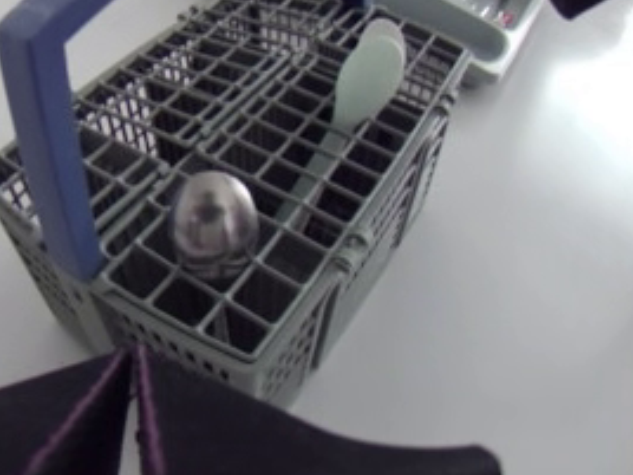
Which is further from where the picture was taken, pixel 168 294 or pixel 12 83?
pixel 168 294

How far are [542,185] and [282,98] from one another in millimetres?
250

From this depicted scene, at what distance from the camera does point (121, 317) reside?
6.98 inches

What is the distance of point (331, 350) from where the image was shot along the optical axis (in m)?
0.29

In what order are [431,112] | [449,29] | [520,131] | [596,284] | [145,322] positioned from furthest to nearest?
[449,29]
[520,131]
[596,284]
[431,112]
[145,322]

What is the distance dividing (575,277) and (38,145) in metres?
0.34

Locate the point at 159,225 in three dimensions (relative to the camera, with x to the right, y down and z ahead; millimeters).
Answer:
(-54, -4, 180)

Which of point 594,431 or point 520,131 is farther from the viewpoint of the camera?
point 520,131

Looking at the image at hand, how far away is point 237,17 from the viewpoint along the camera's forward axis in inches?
10.80

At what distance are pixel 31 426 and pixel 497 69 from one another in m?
0.44

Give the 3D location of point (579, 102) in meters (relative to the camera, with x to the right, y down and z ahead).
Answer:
(0.266, -0.122, 0.469)

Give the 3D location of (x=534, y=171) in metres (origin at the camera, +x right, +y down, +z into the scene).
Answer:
(0.177, -0.049, 0.400)

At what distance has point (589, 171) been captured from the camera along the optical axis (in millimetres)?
408

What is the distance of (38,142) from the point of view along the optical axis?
0.13m

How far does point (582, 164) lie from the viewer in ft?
1.35

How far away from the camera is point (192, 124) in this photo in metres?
0.21

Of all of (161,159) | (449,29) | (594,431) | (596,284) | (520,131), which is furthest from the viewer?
(449,29)

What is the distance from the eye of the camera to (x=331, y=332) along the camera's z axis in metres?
0.27

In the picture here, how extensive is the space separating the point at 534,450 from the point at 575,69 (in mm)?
403

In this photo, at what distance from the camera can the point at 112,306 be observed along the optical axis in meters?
0.17

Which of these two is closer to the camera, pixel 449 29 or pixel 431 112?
pixel 431 112

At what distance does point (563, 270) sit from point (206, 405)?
0.33 metres

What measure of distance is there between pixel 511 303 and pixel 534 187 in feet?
0.36
